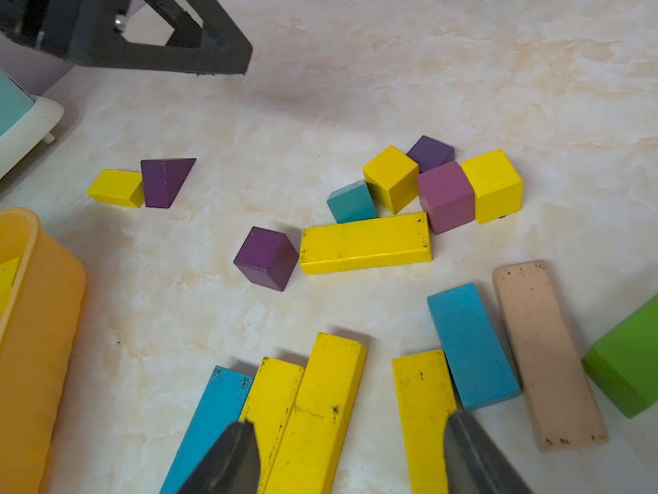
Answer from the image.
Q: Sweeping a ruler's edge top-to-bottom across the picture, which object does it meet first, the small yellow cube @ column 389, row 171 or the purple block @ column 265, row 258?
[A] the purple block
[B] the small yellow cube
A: B
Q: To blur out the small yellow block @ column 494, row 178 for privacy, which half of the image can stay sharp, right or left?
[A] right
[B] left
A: B
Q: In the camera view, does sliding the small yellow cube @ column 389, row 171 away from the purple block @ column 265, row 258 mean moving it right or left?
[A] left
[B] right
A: B
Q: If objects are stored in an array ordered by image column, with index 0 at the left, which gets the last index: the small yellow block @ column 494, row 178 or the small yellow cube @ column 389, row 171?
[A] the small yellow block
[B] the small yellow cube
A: A
